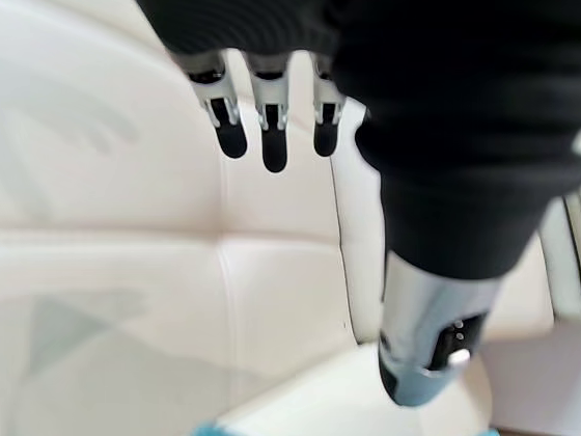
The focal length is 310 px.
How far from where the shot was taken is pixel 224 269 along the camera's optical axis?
0.368m

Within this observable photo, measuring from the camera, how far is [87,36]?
28.7cm

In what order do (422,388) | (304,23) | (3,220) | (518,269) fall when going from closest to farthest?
(304,23) → (422,388) → (3,220) → (518,269)

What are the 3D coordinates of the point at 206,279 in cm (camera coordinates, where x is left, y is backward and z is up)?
(9.0, -34.4, -6.6)

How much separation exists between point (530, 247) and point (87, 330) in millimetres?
686

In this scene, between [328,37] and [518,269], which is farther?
[518,269]

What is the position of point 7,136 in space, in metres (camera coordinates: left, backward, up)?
(0.197, -0.229, 0.057)

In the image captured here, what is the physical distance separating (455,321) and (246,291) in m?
0.336

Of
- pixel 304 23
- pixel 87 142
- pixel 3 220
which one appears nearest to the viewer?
pixel 304 23

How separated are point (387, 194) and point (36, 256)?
256mm

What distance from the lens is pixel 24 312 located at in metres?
0.216

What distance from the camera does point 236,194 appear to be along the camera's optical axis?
406mm

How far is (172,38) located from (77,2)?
29.9 centimetres

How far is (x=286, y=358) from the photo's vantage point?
42.2cm

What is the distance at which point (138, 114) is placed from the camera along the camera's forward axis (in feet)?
1.023

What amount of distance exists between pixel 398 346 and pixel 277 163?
135mm

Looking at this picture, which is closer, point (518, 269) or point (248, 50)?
point (248, 50)

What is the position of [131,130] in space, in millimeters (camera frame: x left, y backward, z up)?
(148, -303, 82)

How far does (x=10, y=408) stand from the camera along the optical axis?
0.200 meters

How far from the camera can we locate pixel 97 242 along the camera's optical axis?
26.1cm

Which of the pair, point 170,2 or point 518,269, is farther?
point 518,269

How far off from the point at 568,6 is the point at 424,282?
0.053 m

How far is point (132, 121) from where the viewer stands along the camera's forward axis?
12.02 inches
